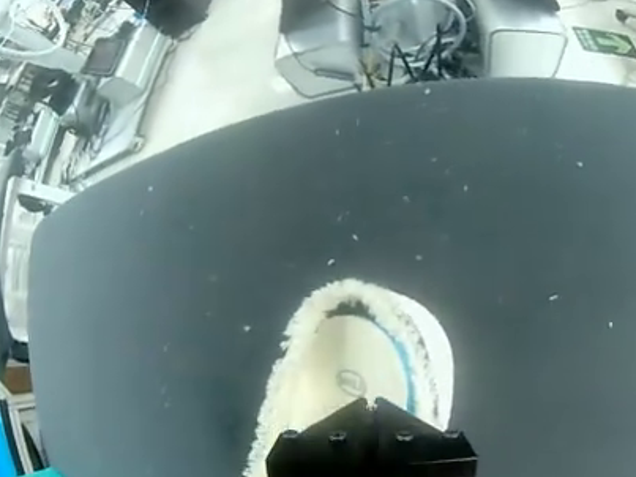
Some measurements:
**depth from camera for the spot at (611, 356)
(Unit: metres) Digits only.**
0.114

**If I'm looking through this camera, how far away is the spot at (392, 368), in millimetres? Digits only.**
108

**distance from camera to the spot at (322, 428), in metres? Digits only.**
0.081

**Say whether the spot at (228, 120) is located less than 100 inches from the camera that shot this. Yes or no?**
Yes.

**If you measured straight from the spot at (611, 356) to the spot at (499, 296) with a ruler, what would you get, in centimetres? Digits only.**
7.5

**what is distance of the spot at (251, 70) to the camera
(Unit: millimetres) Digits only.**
1247

